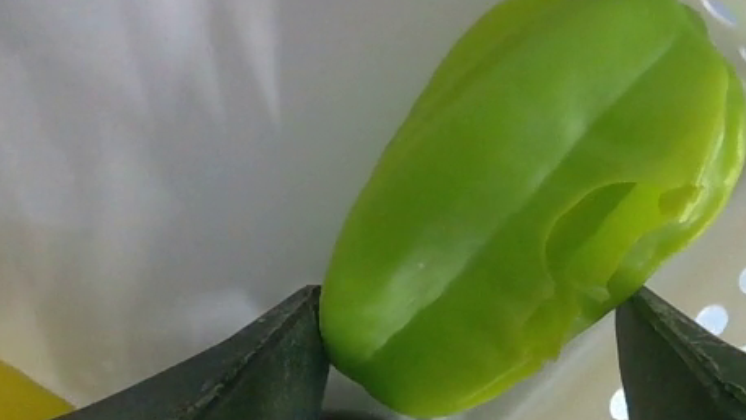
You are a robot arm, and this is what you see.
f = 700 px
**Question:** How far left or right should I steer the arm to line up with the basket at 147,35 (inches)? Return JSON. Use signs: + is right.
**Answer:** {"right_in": -2}

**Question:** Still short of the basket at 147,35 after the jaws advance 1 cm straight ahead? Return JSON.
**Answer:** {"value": true}

